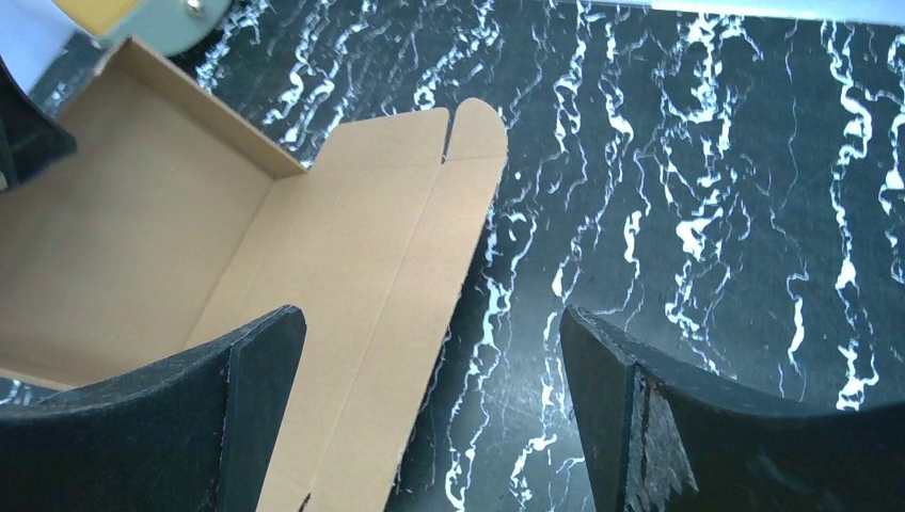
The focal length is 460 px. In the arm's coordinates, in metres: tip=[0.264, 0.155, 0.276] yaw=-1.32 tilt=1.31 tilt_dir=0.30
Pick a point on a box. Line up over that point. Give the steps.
Box: at (177, 232)
Spot straight below the gripper: (494, 411)
Error right in the image ≈ -0.275 m
Error up in the image ≈ 0.155 m
Image right, in the arm's axes = (cos(yaw), sin(yaw)) = (cos(-1.32), sin(-1.32)) = (0.248, -0.969)
Image up, in the arm's axes = (-sin(yaw), cos(yaw)) = (0.969, 0.248)
Move = error right · image right + error up · image up = -0.275 · (0.248, -0.969) + 0.155 · (0.969, 0.248) = (0.082, 0.305) m
Goal = tip + move = (0.264, 0.155) + (0.082, 0.305) = (0.346, 0.460) m
Distance to move = √(0.082² + 0.305²) = 0.316 m
Already lined up (within 0.02 m)? 0.316 ≥ 0.02, so no
